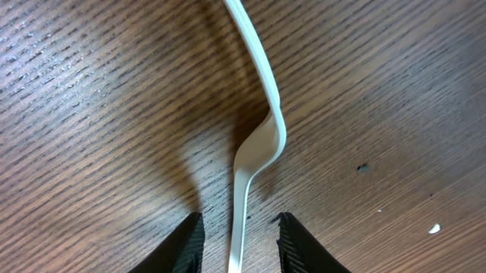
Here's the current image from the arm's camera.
How do I reposition the tool tip sideways and up or down so it's aimed at the white spoon? right by 0.8 cm, up by 2.6 cm
How much farther forward along the tool axis is the white spoon than the fingertips? 1.3 cm
